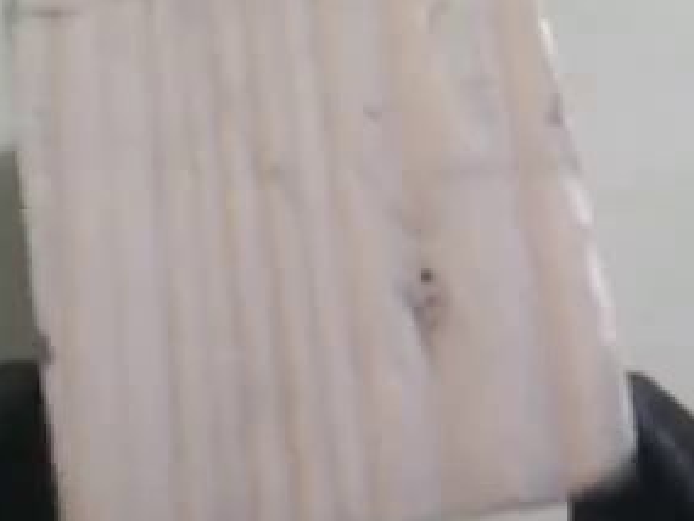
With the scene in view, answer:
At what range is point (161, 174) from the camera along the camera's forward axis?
0.330ft

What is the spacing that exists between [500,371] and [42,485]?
0.140ft

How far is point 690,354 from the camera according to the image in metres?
0.183

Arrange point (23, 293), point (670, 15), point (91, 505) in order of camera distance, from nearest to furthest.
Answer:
point (91, 505), point (23, 293), point (670, 15)

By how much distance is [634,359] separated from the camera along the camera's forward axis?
18.0 cm

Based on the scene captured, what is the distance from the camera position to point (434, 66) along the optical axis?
10.7 cm

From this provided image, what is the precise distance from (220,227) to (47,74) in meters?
0.019

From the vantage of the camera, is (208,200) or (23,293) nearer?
(208,200)

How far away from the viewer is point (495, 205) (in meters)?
0.105

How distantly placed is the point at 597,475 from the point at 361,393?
0.020 metres

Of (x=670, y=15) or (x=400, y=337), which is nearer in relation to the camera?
(x=400, y=337)

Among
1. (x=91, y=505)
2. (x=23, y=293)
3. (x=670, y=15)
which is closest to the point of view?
(x=91, y=505)

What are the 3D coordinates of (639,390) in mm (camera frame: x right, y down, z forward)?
(27, 12, 114)

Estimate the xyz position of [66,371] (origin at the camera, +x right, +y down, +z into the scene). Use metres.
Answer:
(-0.022, 0.009, 0.095)

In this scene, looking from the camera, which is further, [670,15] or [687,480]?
[670,15]

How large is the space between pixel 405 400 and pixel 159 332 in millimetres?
21

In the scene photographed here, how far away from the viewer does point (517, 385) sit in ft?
0.330

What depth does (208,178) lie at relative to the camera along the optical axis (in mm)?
101

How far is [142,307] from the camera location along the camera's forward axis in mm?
98

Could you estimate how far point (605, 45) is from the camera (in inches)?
7.04

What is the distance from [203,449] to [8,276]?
65 mm

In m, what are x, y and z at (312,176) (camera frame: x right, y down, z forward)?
(-0.003, -0.007, 0.103)
